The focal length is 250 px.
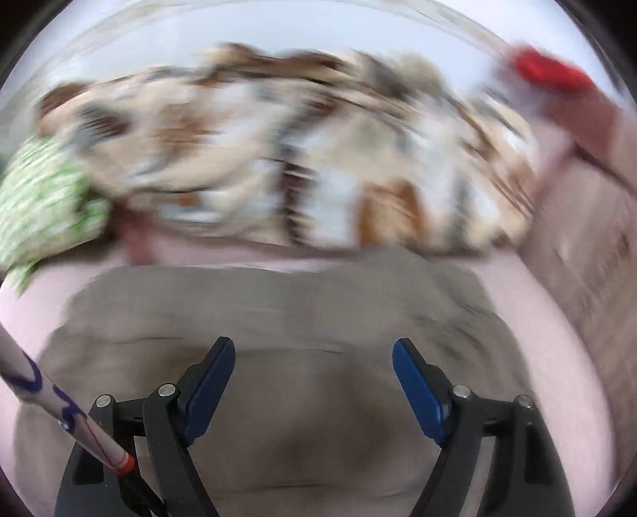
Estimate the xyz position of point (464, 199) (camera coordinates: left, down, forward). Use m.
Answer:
(-0.237, -0.121, 0.322)

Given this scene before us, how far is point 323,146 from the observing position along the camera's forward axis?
305mm

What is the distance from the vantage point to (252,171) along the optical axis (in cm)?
29.8

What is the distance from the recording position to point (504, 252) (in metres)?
0.45

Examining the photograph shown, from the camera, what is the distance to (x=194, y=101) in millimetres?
275

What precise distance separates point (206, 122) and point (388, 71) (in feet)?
1.15

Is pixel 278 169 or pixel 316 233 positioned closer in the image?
pixel 278 169

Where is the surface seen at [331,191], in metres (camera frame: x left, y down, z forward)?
(-0.023, -0.116, 0.324)

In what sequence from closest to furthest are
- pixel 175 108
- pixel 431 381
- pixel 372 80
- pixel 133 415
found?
pixel 133 415
pixel 431 381
pixel 175 108
pixel 372 80

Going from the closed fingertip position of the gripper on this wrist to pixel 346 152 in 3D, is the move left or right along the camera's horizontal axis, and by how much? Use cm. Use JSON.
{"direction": "right", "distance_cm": 4.4}

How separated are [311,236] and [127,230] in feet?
1.06

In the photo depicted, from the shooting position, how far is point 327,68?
0.972 feet

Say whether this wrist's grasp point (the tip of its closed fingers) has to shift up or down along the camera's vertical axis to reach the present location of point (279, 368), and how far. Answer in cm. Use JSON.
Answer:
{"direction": "down", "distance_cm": 3.5}

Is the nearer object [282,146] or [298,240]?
[282,146]

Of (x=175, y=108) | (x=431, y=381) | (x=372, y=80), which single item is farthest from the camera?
(x=372, y=80)

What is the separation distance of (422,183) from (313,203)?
0.544ft

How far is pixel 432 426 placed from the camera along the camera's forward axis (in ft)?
0.21

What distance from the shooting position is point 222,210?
29.6cm

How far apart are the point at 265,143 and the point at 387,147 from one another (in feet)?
0.58

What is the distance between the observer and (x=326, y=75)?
304mm

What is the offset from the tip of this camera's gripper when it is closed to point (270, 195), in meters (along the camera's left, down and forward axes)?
(0.060, -0.143, 0.183)

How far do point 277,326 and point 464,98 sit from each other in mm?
672

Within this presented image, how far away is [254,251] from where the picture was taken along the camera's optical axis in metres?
0.38

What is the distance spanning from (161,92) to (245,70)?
15.3 centimetres

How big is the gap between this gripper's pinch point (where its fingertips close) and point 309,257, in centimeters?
26.6

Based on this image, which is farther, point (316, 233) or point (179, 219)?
point (316, 233)

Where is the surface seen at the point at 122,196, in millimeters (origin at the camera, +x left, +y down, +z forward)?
(269, -110, 251)
